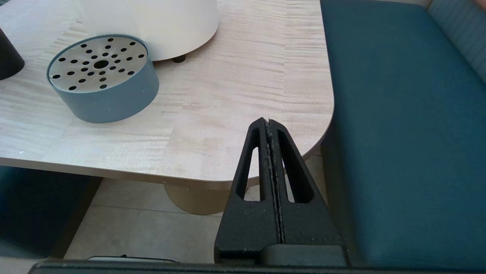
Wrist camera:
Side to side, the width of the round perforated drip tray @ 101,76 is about 109 mm.
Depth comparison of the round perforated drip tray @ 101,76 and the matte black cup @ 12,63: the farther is the matte black cup.
